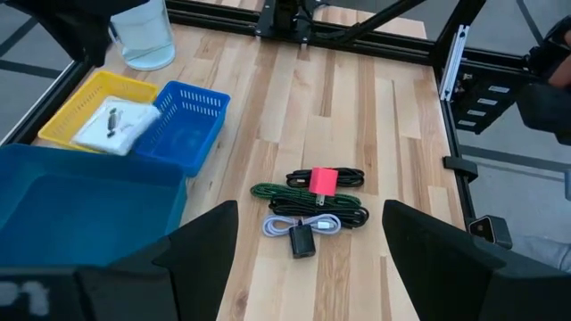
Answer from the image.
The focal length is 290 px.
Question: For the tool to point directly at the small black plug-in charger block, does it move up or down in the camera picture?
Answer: down

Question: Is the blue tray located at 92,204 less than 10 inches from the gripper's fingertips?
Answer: No.

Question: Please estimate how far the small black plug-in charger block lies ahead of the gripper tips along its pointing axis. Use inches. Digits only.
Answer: 9.8

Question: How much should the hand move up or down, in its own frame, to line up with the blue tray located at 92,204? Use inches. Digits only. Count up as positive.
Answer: -5.7

